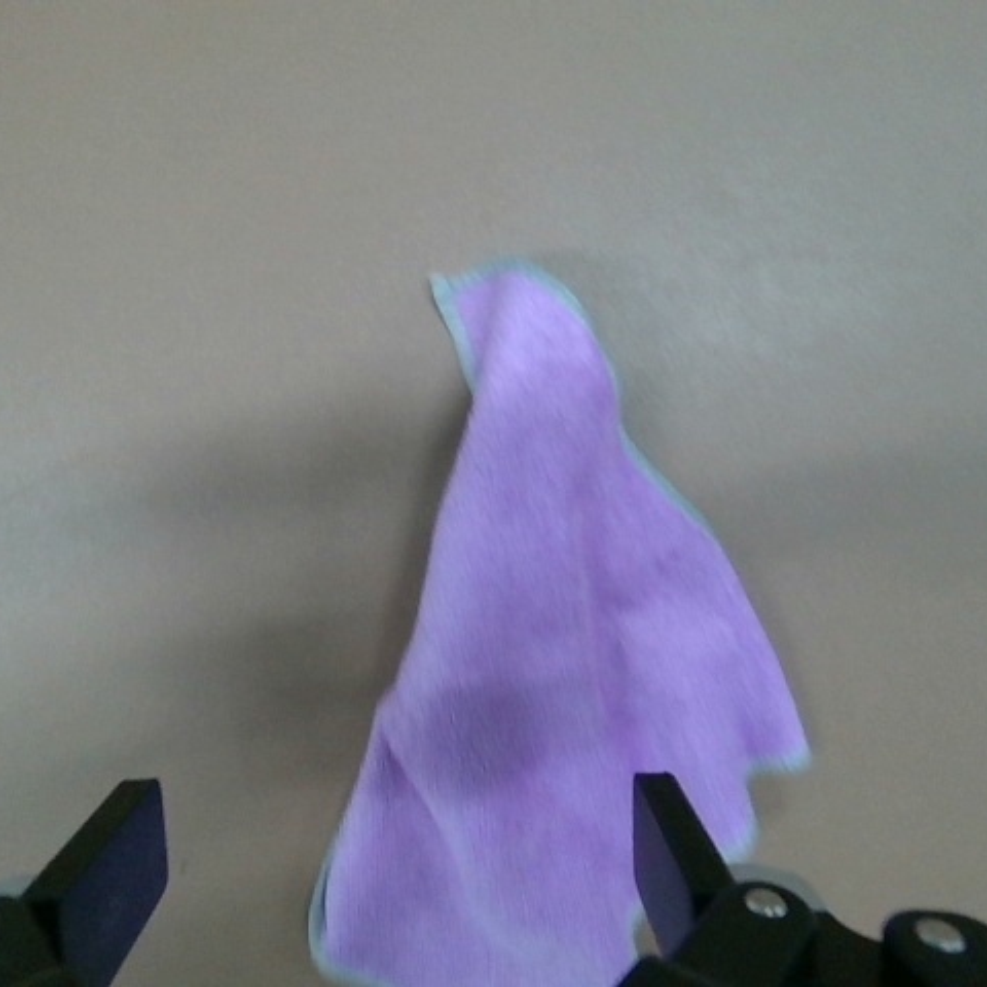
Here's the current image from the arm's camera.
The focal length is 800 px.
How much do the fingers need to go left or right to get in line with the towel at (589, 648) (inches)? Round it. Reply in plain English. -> Lining my fingers up with the towel at (589, 648) takes a sideways move of 2 inches to the right.
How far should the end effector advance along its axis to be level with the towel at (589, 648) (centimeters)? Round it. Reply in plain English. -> The along-axis distance from the fingertips to the towel at (589, 648) works out to 10 centimeters.
